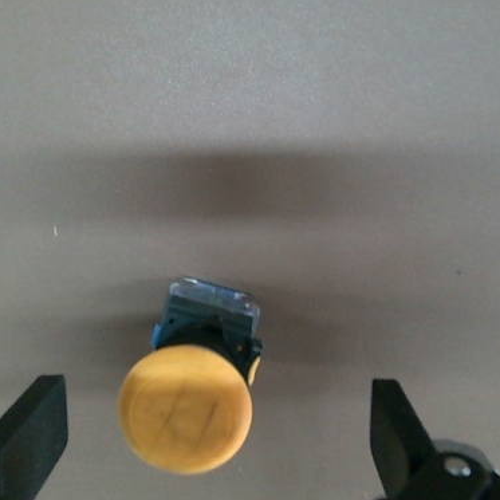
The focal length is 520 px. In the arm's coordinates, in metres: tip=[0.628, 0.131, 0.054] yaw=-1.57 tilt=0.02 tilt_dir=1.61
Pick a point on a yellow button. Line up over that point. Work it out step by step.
Yellow button: pixel (184, 402)
Where the gripper would land: (223, 391)
Gap right in the picture ≈ -0.009 m
Gap up in the picture ≈ 0.006 m, ignoring height (the point only appears below the landing spot because of the viewpoint)
Picture right, in the arm's axes = (cos(yaw), sin(yaw)) = (cos(-1.57), sin(-1.57)) = (0.001, -1.000)
Picture up, in the arm's axes = (-sin(yaw), cos(yaw)) = (1.000, 0.001)
Move = gap right × picture right + gap up × picture up = -0.009 × (0.001, -1.000) + 0.006 × (1.000, 0.001) = (0.006, 0.009) m
Goal = tip + move = (0.628, 0.131) + (0.006, 0.009) = (0.634, 0.140) m
Distance to move = √(0.006² + 0.009²) = 0.011 m
Lined up to begin with (within 0.02 m)? 0.011 < 0.02, so yes
